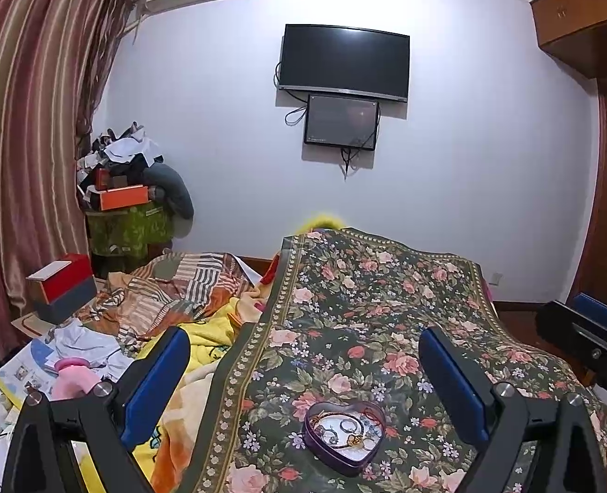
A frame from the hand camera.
Q: How much distance separates the camera from the spot at pixel (485, 300)? (Unit: centimeters) Leave out the unit.
A: 85.2
Q: Judging by depth only, is the spot at pixel (237, 293) nearer to the viewer than the spot at pixel (463, 434)?
A: no
Q: please estimate depth for the spot at pixel (154, 360)
(Unit: centimeters) Leave out the unit.
A: 8.5
Q: Please tell me the depth of the spot at pixel (374, 300) as seen from the camera. (Unit: centimeters) Leave out the unit.
A: 76.6
Q: Report the depth value at the spot at pixel (333, 231). (Unit: centimeters) Leave out the unit.
A: 99.0
Q: What's the camera's distance to the spot at pixel (267, 326)? (Unit: centimeters) Leave out the unit.
A: 53.1
